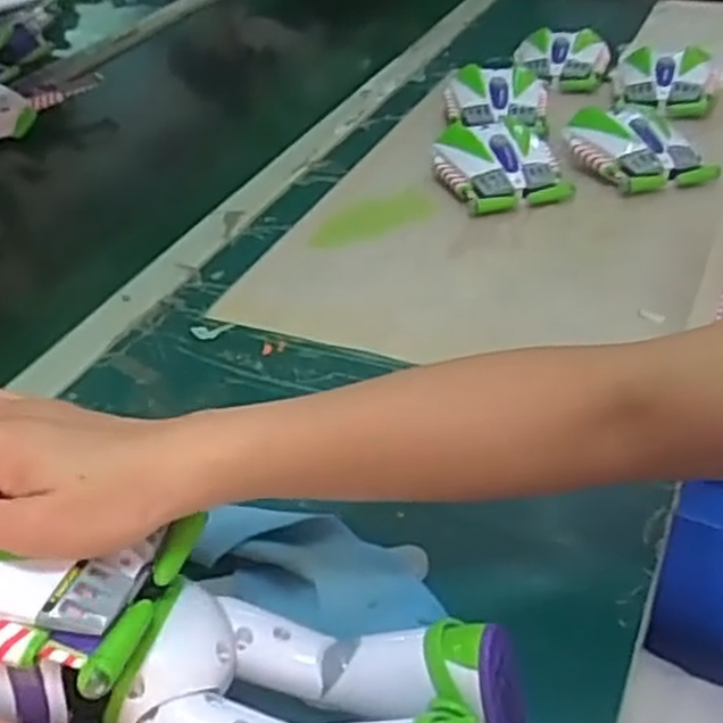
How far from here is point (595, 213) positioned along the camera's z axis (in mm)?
754

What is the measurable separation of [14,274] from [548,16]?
1.03 m

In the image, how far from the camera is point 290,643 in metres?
0.40

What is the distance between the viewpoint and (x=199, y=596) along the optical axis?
0.40 m

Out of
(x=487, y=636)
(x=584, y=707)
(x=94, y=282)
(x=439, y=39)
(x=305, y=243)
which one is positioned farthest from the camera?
(x=94, y=282)

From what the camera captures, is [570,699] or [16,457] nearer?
[16,457]

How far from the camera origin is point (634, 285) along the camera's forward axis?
0.67 m

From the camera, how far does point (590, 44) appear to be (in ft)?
3.30

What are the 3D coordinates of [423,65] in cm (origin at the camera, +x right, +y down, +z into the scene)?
(7.6, -36.5, 109.7)

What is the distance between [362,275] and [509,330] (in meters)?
0.13

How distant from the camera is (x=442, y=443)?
39.5cm

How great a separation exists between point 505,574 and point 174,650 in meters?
0.18

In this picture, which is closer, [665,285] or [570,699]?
[570,699]

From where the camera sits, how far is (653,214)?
29.84 inches

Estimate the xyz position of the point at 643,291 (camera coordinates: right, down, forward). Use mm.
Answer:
(207, -52, 665)

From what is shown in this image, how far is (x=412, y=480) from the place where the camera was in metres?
0.40

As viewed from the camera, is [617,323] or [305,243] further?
[305,243]

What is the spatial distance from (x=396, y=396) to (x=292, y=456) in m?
0.05

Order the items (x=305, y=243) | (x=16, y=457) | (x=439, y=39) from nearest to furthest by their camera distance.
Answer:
(x=16, y=457) → (x=305, y=243) → (x=439, y=39)

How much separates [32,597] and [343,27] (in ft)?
4.62

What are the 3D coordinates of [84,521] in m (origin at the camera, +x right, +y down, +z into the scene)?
(-0.103, 0.059, 0.333)

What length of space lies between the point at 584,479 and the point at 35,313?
1.53 meters

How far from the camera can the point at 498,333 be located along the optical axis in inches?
25.36
